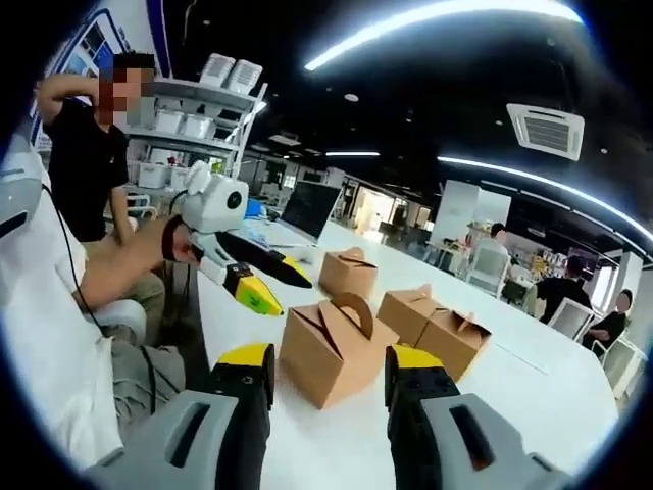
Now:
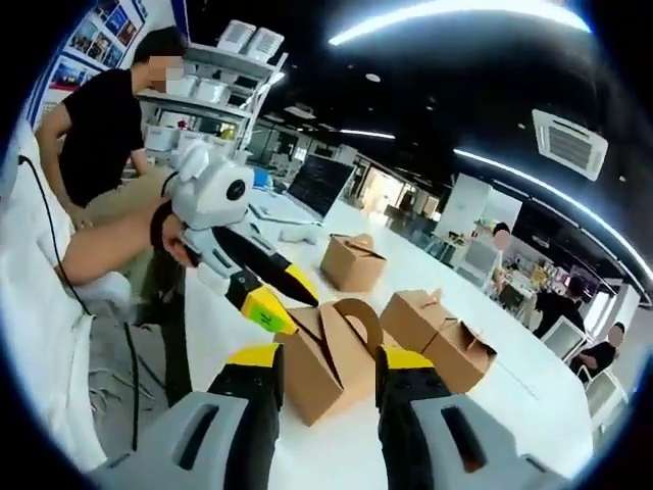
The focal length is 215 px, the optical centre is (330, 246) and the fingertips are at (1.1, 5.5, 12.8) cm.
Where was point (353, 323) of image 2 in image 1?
[347, 312]
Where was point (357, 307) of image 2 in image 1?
[349, 299]
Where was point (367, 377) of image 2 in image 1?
[363, 352]
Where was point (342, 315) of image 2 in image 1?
[338, 308]
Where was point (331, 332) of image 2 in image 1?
[330, 322]
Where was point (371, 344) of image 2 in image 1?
[364, 326]
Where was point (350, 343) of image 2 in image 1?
[346, 327]
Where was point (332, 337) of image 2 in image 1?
[331, 325]
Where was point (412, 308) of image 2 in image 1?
[403, 303]
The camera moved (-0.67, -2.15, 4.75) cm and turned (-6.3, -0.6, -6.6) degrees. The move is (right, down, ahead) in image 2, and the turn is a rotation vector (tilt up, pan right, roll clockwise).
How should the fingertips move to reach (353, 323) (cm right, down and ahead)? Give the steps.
Match in image 1: (347, 312)
Lens distortion: small
Corrected for the turn = (347, 312) rotated by (6.3, 0.6, 6.6) degrees = (343, 289)
Shift in y = 289 - 323 = -34 px
Pixels from centre = 289 - 246 = 43 px
Depth = (focal length · move down - pixels from centre · move ahead) / shift = (215 · (-2.15) - 43 · 4.75) / (-34) = (-462.25 - 204.25) / (-34) = -666.5 / (-34) = 19.6 cm
Right of the camera ≈ 2.3 cm
Down from the camera ≈ 7.4 cm
Offset = (right, down, depth) - fingertips = (2.3, 7.4, 19.6) - (1.1, 5.5, 12.8) = (1.2, 1.9, 6.8) cm
Would closing now pinch that exact spot? no
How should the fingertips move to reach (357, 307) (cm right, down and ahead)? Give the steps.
Match in image 1: (349, 299)
Lens distortion: small
Corrected for the turn = (349, 299) rotated by (6.3, 0.6, 6.6) degrees = (346, 276)
Shift in y = 276 - 307 = -31 px
Pixels from centre = 276 - 246 = 30 px
Depth = (focal length · move down - pixels from centre · move ahead) / shift = (215 · (-2.15) - 30 · 4.75) / (-31) = (-462.25 - 142.5) / (-31) = -604.75 / (-31) = 19.5 cm
Right of the camera ≈ 2.6 cm
Down from the camera ≈ 5.8 cm
Offset = (right, down, depth) - fingertips = (2.6, 5.8, 19.5) - (1.1, 5.5, 12.8) = (1.5, 0.3, 6.7) cm
Would closing now pinch that exact spot? no
